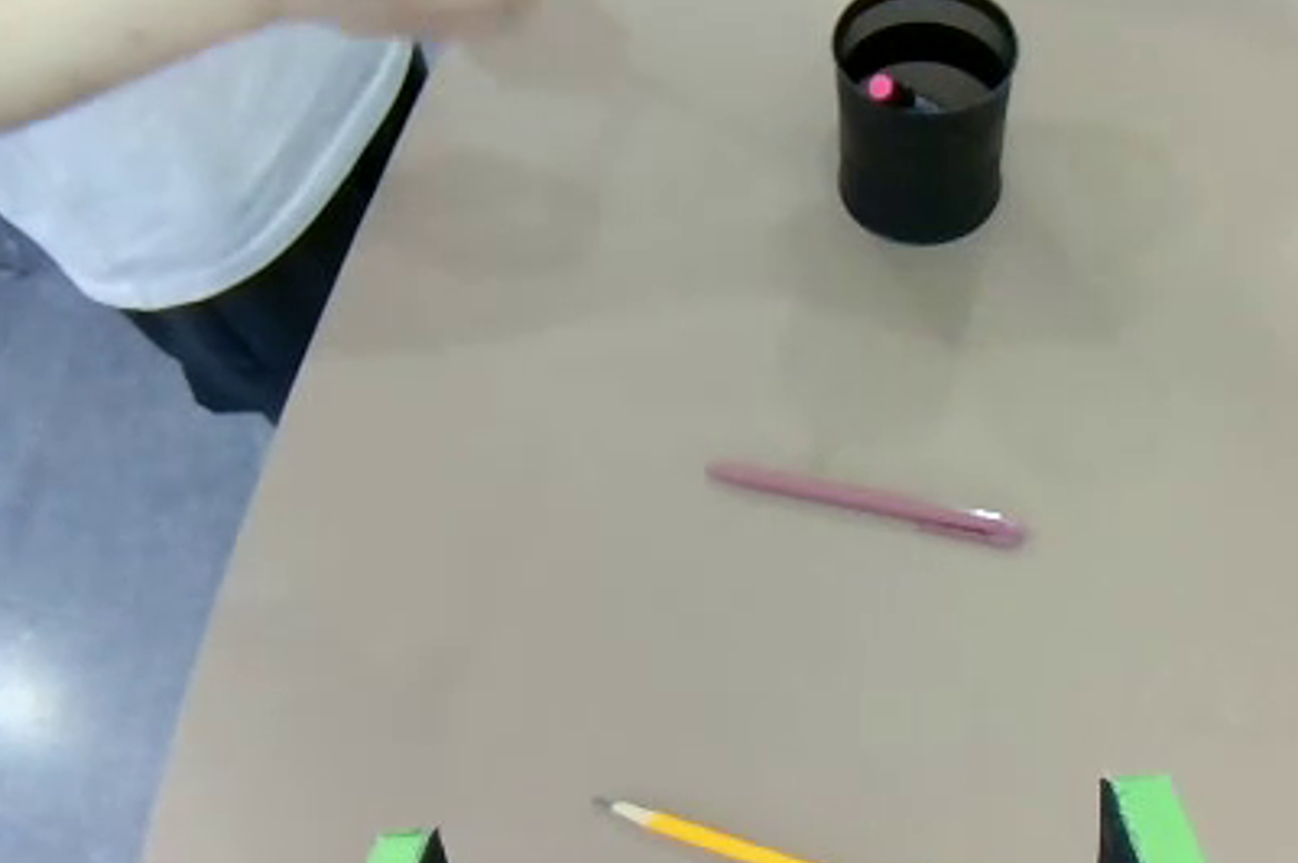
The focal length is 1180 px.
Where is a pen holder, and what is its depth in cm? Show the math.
Location: (926, 53)
Opposite edges: (842, 111), (1004, 111)
Size in the image = 1004 - 842 = 162 px
Real size: about 7.1 cm
Depth = focal length * real size / size in the image = 1180 * 7.1 / 162 = 51.7 cm
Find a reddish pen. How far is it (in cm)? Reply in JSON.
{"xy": [991, 530], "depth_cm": 50.3}
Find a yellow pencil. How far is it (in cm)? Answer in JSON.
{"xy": [673, 825], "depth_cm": 46.5}
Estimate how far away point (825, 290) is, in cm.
55.7
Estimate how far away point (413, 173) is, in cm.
60.8
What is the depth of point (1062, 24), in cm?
60.7
